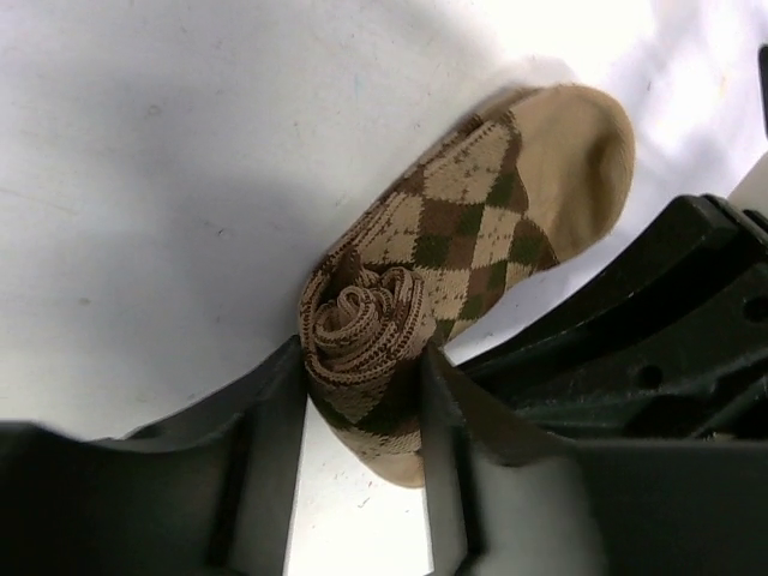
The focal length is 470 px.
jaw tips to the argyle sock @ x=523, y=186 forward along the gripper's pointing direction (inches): 2.2
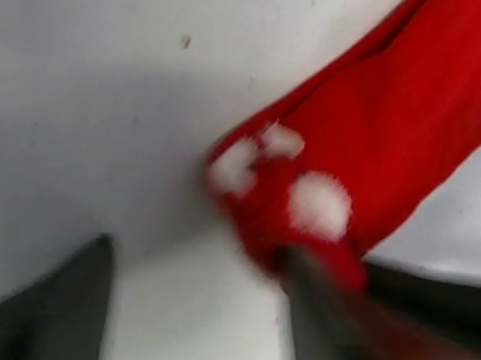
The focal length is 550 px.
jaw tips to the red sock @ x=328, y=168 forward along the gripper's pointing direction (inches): 1.3
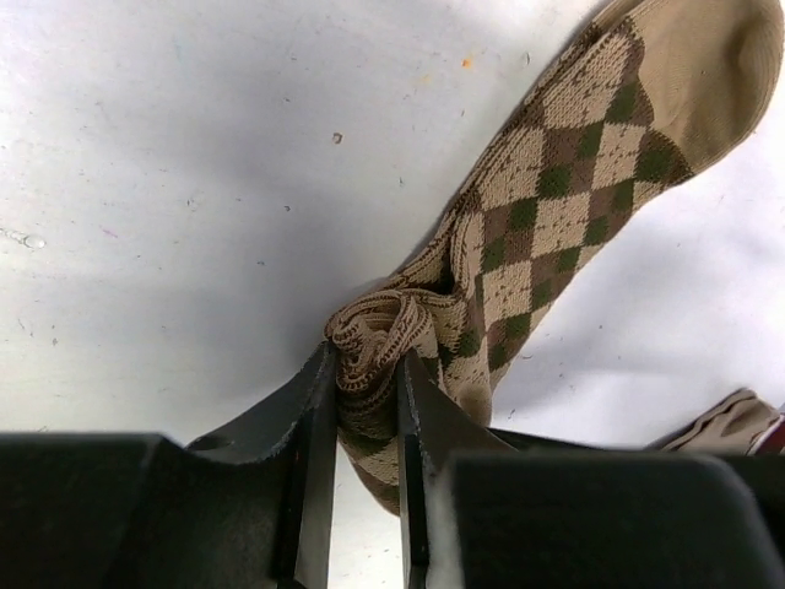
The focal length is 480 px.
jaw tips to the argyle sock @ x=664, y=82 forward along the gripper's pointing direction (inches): 3.2
